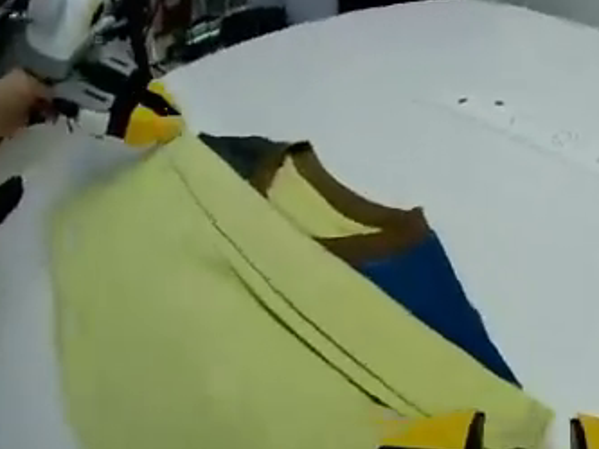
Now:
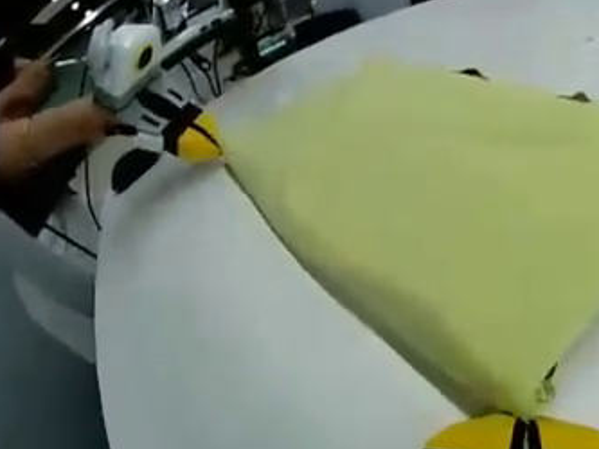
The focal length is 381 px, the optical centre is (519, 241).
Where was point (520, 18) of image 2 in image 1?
[399, 56]
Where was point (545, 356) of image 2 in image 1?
out of view
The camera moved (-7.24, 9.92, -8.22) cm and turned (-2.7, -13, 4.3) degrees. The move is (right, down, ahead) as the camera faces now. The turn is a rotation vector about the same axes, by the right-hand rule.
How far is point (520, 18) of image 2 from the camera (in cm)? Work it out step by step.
Same point in image 1: (399, 56)
Lens distortion: too large to triangulate
Depth by eye ≈ 51.1 cm
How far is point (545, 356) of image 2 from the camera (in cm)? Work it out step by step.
Same point in image 1: out of view, so can't triangulate
Depth by eye ≈ 13.6 cm
